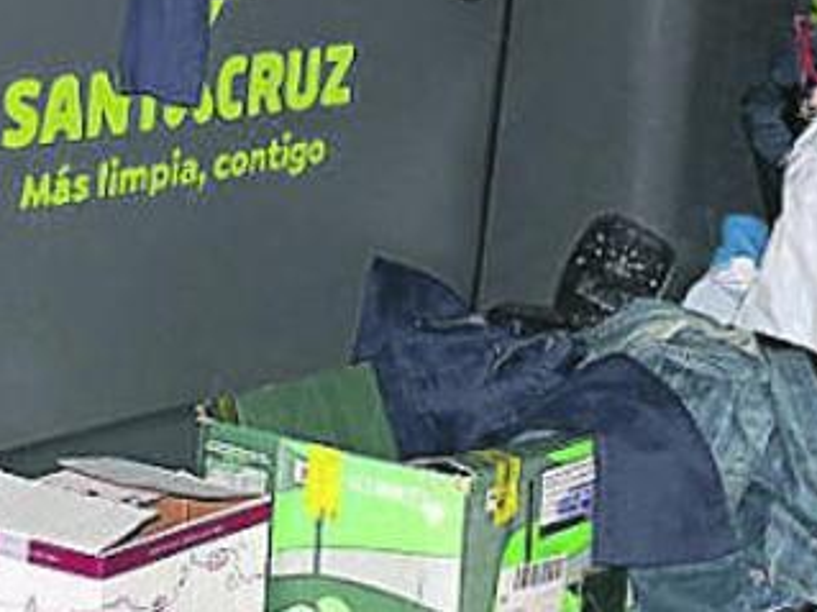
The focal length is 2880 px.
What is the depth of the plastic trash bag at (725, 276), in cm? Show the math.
Edge pixels: (756, 216), (707, 318)
True size ≈ 20.3 cm
Apparent size = sqrt((756 - 707)^2 + (318 - 216)^2) = 113 px
Depth = focal length * true size / apparent size = 2880 * 20.3 / 113 = 517.4 cm
